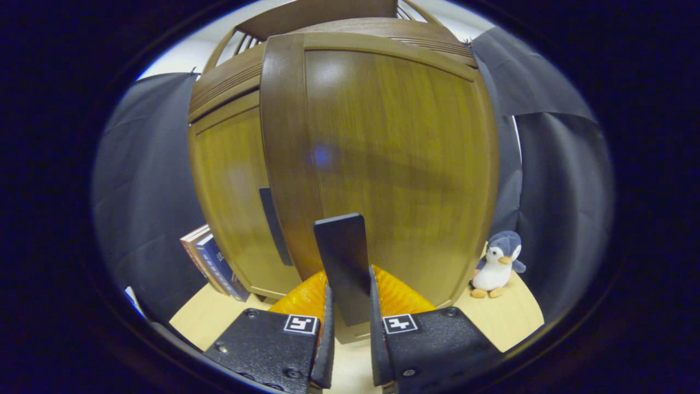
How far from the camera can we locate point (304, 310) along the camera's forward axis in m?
0.075

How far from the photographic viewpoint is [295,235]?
130 mm

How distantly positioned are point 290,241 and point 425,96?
0.170 metres

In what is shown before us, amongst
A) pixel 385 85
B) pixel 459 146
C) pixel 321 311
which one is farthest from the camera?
pixel 459 146

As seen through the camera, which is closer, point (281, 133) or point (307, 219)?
point (281, 133)

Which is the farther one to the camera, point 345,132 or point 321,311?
point 345,132

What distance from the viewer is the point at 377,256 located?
15.6 centimetres

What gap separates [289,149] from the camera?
11.1 centimetres

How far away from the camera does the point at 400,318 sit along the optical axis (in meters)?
0.062

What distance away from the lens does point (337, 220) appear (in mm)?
101

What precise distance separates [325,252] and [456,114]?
6.27 inches

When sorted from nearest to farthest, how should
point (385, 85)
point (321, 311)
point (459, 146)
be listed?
point (321, 311) → point (385, 85) → point (459, 146)

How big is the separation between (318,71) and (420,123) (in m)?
0.088

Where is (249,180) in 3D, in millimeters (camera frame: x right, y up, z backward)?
(-129, 30, -194)

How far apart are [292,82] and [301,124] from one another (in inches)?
1.56

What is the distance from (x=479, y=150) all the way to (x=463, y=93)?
0.210 feet

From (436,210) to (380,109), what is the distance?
0.106 meters

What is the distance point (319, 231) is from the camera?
9.8 cm

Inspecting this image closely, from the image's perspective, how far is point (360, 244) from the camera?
0.347 ft

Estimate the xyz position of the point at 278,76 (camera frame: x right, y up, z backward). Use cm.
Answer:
(-5.3, 10.3, -8.8)

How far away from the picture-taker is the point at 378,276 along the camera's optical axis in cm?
11.4

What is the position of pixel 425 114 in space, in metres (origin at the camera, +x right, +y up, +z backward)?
(0.057, 0.076, -0.112)

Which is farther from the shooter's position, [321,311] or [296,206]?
[296,206]
